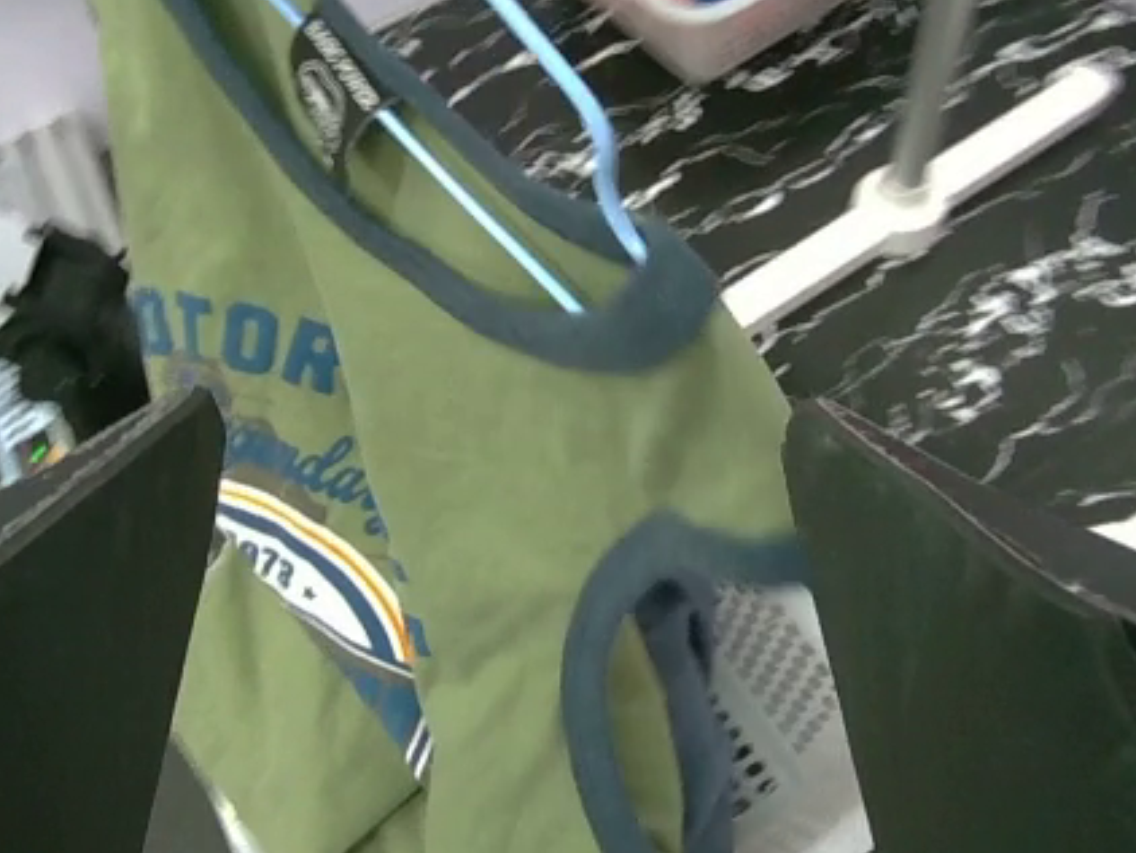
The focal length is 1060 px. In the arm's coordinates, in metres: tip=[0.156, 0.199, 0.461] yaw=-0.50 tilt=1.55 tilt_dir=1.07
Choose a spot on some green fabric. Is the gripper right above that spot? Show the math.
Green fabric: pixel (391, 364)
Going straight down, the gripper lands at: (603, 815)
Error right in the image ≈ -0.052 m
Error up in the image ≈ 0.110 m
Image right, in the arm's axes = (cos(yaw), sin(yaw)) = (cos(-0.50), sin(-0.50)) = (0.878, -0.479)
Image up, in the arm's axes = (-sin(yaw), cos(yaw)) = (0.479, 0.878)
Move = error right × image right + error up × image up = -0.052 × (0.878, -0.479) + 0.110 × (0.479, 0.878) = (0.007, 0.121) m
Goal = tip + move = (0.156, 0.199) + (0.007, 0.121) = (0.163, 0.320) m
Distance to move = √(0.007² + 0.121²) = 0.121 m
Lined up (within 0.02 m)? 0.121 ≥ 0.02, so no
